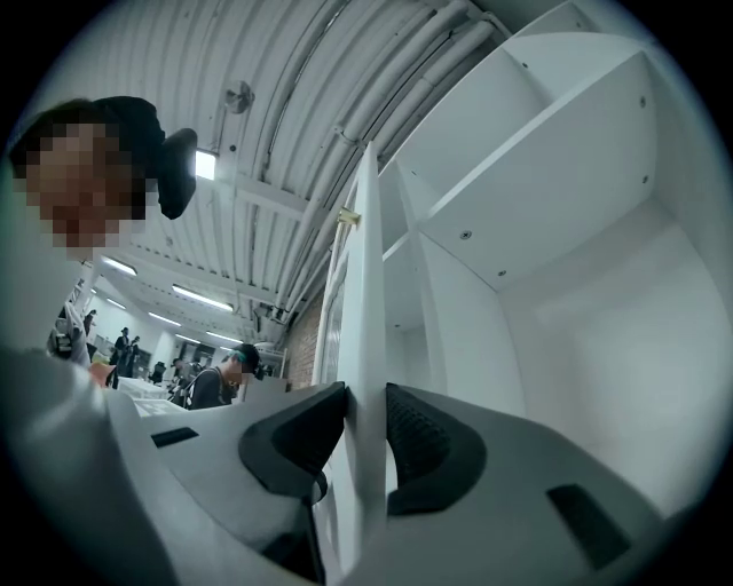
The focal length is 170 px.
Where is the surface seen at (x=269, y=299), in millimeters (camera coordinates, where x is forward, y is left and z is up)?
(2788, 1707, -73)

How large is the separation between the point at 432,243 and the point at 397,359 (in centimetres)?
34.9

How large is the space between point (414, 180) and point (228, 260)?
278.8cm

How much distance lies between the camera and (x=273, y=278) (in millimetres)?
2497

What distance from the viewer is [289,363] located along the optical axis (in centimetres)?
247.3

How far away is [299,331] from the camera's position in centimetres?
238.9

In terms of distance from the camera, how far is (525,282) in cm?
25.6

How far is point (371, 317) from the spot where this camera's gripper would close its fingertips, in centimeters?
4.0

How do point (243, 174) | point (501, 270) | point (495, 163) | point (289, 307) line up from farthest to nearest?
point (289, 307) → point (243, 174) → point (501, 270) → point (495, 163)

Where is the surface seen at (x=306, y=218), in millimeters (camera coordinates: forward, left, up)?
(1211, 464, 588)

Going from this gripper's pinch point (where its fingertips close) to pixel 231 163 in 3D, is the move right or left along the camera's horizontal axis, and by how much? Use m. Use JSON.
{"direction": "left", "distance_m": 1.093}

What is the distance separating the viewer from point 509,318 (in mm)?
269

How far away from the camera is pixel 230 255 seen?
2025mm

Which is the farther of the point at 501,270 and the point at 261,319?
the point at 261,319

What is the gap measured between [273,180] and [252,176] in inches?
7.96

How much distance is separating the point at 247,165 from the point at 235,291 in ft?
6.728

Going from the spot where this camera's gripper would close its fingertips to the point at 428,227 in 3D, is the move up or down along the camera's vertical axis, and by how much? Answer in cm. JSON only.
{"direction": "up", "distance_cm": 13.8}

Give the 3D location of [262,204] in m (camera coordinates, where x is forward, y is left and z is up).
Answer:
(1.266, 0.907, 0.791)

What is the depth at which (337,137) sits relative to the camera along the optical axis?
103.8 cm

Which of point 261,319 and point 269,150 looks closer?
point 269,150

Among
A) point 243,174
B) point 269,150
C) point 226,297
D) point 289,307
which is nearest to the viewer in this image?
point 269,150

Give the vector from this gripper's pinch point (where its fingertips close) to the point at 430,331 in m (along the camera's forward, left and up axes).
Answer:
(0.036, -0.061, 0.022)

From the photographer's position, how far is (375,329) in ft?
0.373

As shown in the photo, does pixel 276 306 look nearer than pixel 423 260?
No

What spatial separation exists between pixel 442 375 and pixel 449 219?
0.172 meters

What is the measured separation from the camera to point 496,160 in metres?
0.121

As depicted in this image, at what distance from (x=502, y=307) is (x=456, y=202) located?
0.779 feet
